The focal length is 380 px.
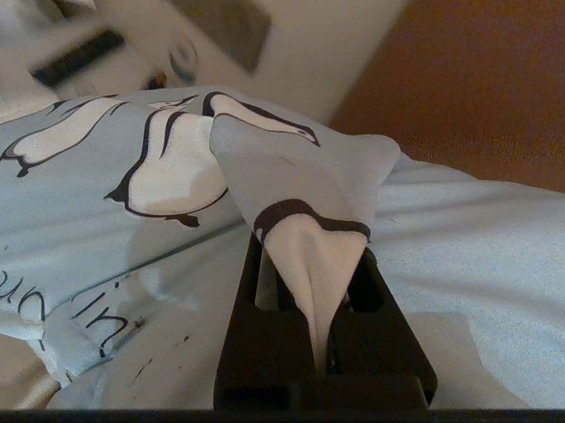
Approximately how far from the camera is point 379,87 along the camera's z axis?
418 millimetres

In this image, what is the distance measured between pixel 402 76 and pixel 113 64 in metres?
0.516

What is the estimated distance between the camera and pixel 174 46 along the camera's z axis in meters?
0.628

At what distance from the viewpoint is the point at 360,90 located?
0.439 meters

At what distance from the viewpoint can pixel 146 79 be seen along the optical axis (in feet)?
2.217

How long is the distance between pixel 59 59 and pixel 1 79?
9.3cm

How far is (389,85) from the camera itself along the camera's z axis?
409 millimetres

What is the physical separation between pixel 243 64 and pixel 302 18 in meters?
0.127

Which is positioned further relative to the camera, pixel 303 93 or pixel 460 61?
pixel 303 93

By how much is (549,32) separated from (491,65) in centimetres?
4.5

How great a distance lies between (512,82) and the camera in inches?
12.98

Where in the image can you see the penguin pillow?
(72, 177)

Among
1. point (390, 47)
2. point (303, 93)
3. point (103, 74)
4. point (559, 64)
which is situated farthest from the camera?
point (103, 74)

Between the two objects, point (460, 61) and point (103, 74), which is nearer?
point (460, 61)

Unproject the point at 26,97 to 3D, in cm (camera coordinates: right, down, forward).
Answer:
(-39.7, -17.8, 57.8)

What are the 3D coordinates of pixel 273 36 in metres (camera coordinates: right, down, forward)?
(-0.012, -0.225, 0.487)

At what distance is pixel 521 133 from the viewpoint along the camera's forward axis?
0.344 meters

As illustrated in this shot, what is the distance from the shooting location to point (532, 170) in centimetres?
35.3
